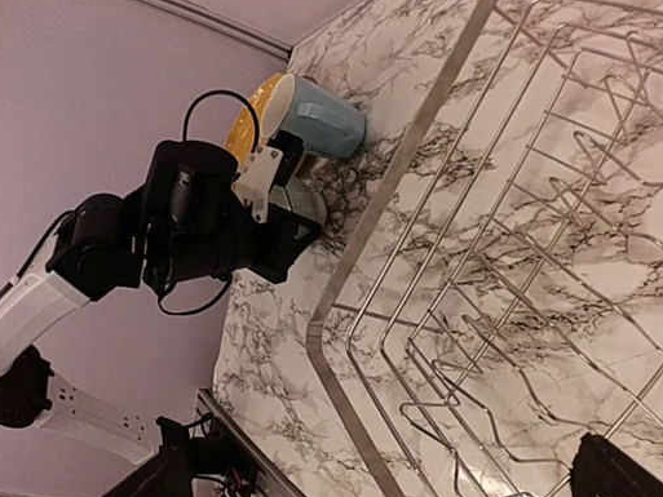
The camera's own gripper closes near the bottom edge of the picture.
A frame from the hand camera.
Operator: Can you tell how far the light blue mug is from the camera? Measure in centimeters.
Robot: 45.7
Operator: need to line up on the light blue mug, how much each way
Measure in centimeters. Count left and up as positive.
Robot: 7.5, 2.4
